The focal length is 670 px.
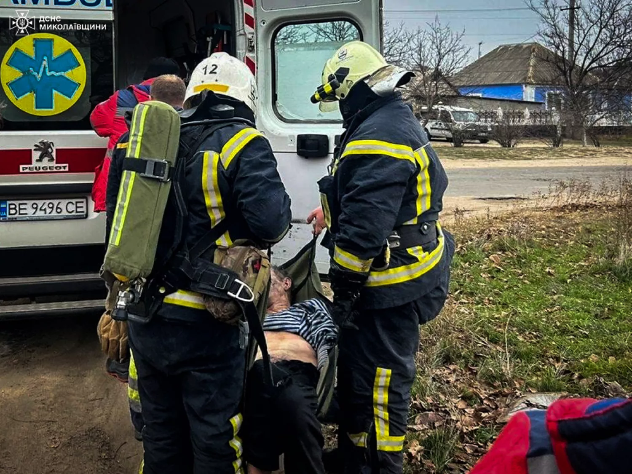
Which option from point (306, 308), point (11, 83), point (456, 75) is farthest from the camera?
point (456, 75)

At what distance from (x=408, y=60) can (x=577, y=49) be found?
8689 mm

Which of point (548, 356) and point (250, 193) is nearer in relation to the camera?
point (250, 193)

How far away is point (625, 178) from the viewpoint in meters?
11.5

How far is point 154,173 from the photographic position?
230 cm

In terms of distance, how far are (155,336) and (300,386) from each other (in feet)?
2.45

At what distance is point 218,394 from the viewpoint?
251 cm

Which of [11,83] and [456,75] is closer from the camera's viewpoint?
[11,83]

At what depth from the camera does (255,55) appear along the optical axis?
4.54m

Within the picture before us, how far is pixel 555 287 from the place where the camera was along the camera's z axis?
6.20 m

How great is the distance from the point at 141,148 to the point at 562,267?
553cm

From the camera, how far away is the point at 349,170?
2.83 meters

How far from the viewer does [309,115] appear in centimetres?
464

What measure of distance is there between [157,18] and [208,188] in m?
6.19

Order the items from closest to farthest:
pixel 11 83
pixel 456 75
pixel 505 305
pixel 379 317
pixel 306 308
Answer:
pixel 379 317 < pixel 306 308 < pixel 11 83 < pixel 505 305 < pixel 456 75

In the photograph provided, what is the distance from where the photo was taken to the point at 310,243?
3.85 metres

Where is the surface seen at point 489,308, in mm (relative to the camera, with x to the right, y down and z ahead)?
(1486, 610, 5715)

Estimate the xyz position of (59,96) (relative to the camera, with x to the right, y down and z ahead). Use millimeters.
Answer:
(-1679, -922, 4367)

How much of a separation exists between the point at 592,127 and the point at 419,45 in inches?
313

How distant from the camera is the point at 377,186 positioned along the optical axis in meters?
2.69

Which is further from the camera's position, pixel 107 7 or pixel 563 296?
pixel 563 296

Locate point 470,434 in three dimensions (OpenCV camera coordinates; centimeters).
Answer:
(84, 108, 365)

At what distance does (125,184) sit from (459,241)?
20.1 ft
